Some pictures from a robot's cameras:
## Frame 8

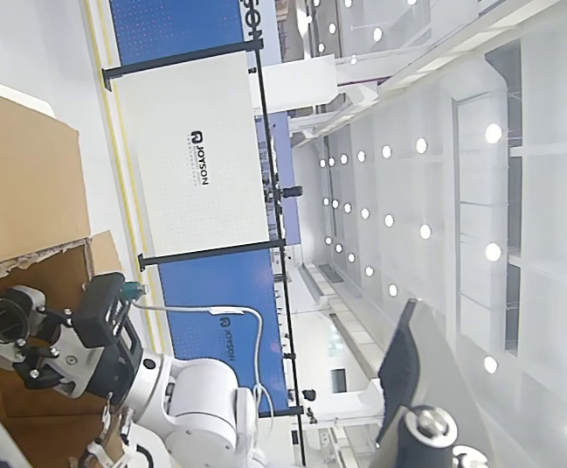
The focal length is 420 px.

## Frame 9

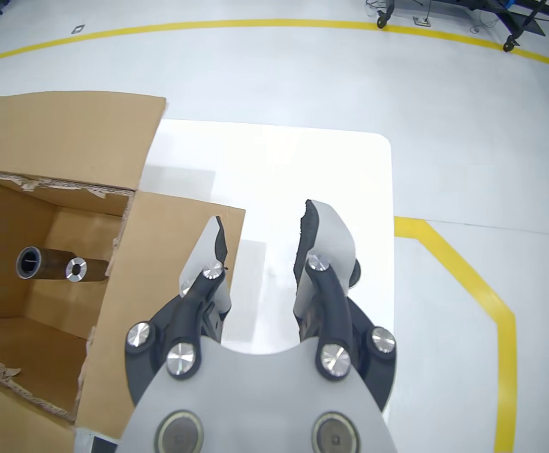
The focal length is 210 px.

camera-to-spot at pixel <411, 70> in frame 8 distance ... 5.48 m
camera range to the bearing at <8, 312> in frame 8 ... 0.37 m
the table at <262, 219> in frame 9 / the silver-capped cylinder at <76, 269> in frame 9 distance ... 0.31 m
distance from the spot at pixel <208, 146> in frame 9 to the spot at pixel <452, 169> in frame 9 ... 1.25 m
